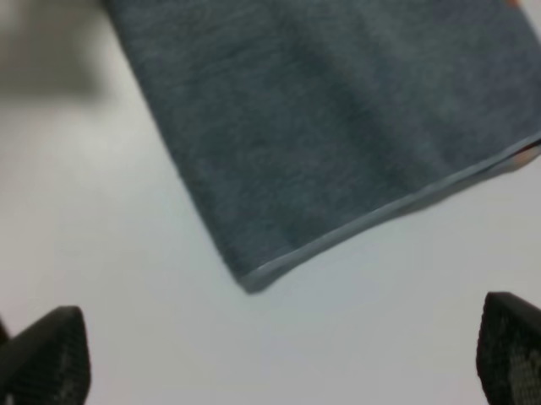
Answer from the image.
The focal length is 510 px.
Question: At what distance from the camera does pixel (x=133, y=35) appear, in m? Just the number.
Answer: 0.356

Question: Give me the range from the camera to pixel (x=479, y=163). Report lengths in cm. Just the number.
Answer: 39.6

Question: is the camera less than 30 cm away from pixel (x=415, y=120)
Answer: Nope

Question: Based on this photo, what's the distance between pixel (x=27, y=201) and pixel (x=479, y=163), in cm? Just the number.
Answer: 31.9

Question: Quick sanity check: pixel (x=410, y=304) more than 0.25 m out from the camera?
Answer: Yep

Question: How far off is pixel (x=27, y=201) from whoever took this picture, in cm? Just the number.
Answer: 31.7

